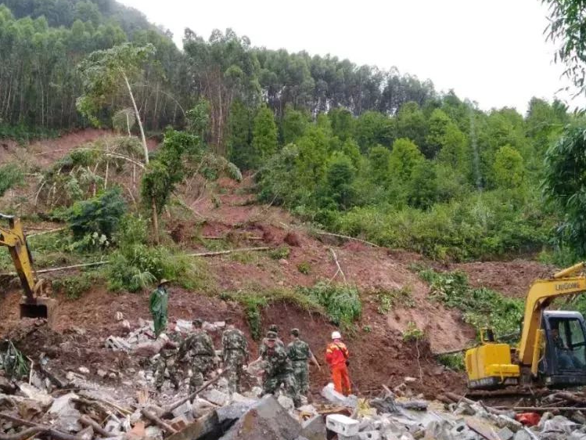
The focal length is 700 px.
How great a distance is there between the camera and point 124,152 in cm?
2449

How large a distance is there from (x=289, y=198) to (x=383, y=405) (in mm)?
21373

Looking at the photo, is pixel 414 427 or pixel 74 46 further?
pixel 74 46

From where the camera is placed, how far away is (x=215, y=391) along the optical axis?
28.6 feet

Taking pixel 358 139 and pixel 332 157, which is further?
pixel 358 139

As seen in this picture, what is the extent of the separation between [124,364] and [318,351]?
20.4 feet

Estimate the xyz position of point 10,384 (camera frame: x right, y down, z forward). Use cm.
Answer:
(-352, 205, 853)

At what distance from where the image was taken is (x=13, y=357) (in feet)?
33.9

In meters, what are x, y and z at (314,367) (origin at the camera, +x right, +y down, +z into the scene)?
(0.49, 3.33, 15.88)

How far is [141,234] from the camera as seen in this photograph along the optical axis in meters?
18.1

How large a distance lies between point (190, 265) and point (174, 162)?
3.18m

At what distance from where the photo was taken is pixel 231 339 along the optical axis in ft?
37.7

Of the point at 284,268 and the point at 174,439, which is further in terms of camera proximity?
the point at 284,268

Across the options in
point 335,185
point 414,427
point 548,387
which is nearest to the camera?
point 414,427

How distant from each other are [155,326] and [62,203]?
1109 cm

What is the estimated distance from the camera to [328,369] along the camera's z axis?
15861 mm

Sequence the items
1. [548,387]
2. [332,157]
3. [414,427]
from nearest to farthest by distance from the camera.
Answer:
[414,427] → [548,387] → [332,157]

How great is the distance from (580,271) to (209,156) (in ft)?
48.8

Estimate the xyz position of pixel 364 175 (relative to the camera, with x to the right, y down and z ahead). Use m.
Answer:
(3.85, -2.38, 38.15)

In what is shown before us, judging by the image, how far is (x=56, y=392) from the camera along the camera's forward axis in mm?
8714

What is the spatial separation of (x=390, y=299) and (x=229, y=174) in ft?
26.9

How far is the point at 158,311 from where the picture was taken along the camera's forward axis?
12.8 m

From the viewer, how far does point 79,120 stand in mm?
43887
